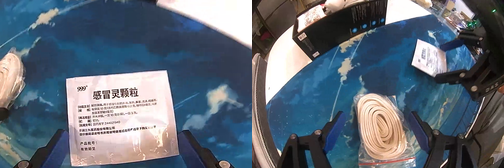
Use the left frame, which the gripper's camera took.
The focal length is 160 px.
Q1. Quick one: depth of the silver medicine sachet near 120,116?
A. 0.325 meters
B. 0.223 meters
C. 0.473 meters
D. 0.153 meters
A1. D.

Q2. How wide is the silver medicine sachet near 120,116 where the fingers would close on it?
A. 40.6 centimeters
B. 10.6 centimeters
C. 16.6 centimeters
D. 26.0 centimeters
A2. B.

